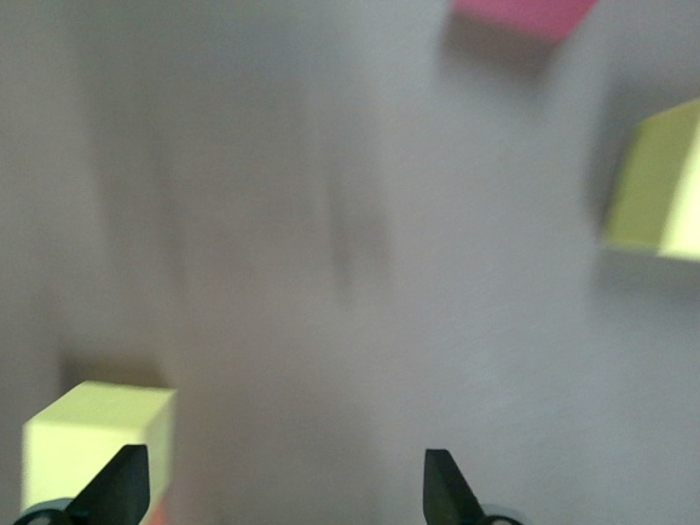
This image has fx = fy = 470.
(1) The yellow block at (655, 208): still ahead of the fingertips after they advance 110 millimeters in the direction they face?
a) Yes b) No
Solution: b
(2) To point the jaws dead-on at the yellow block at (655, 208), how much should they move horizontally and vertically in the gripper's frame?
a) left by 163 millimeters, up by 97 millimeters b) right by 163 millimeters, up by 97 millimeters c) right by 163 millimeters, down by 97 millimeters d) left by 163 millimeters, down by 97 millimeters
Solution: b
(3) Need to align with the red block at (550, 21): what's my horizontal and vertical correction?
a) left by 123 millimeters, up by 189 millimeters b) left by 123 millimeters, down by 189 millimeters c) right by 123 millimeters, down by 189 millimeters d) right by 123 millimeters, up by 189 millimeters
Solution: d
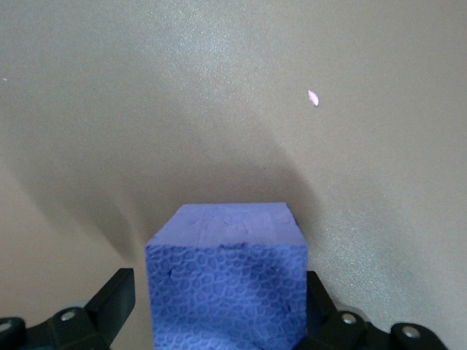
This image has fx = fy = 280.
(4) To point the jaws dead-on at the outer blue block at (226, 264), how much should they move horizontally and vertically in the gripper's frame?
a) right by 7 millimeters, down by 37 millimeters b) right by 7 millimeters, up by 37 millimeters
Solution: b
